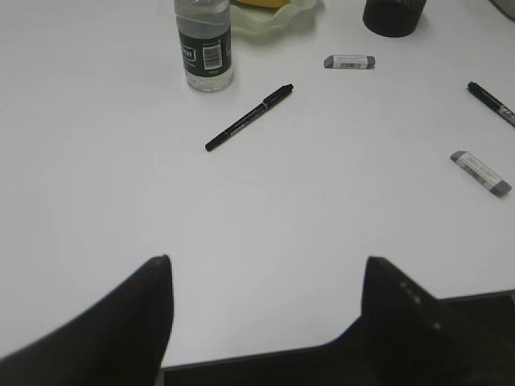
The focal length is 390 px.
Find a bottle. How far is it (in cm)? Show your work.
Position in the image: (203, 19)
Edges: (181, 46), (230, 44)
Apparent span = √((230 − 181)² + (46 − 44)²) = 49 px
Actual span ≈ 5.5 cm
Depth = focal length × actual span / apparent span = 390 × 5.5 / 49 = 43.8 cm
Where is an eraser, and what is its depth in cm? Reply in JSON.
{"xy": [484, 174], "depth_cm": 42.1}
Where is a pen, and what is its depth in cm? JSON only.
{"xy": [274, 98], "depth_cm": 47.8}
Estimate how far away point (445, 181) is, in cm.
42.6
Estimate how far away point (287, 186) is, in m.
0.42
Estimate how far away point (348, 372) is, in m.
0.32
